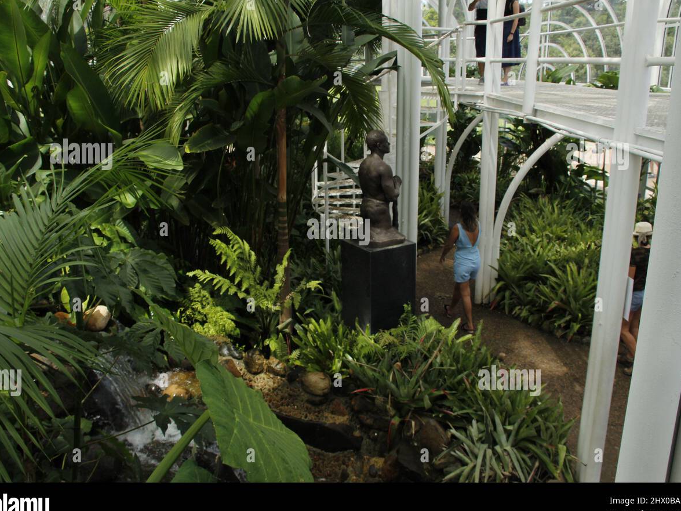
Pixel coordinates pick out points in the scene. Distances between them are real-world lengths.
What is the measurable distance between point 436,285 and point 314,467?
4233 millimetres

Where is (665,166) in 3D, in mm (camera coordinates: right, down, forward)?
(1109, -305, 2096)

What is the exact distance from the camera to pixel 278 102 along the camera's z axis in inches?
195

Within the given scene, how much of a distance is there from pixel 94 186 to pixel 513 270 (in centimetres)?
488

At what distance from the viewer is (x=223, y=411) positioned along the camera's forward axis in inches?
68.0

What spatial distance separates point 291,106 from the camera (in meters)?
5.35

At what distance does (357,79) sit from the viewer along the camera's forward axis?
17.5 feet

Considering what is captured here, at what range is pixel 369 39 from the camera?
18.5 feet

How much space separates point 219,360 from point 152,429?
746mm

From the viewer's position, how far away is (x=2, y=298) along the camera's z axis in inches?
98.1

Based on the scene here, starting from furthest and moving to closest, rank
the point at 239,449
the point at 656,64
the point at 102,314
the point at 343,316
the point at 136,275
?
the point at 343,316, the point at 102,314, the point at 136,275, the point at 656,64, the point at 239,449

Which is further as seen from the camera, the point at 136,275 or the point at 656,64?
the point at 136,275

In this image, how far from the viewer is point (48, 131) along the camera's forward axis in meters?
5.64

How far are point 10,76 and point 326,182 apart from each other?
3333 millimetres

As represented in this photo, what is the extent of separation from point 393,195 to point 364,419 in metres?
2.00

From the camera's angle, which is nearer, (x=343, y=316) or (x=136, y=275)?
(x=136, y=275)

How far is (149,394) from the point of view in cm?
469

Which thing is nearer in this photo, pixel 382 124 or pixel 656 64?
pixel 656 64

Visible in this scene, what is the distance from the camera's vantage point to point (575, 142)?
30.7ft

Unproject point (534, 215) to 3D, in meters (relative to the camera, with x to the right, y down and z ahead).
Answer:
(2.84, -0.58, 8.96)

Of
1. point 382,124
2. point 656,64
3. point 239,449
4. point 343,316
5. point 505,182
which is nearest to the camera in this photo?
point 239,449

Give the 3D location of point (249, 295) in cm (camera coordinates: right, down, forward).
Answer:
(-86, 38, 576)

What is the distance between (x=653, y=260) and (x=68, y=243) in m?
2.34
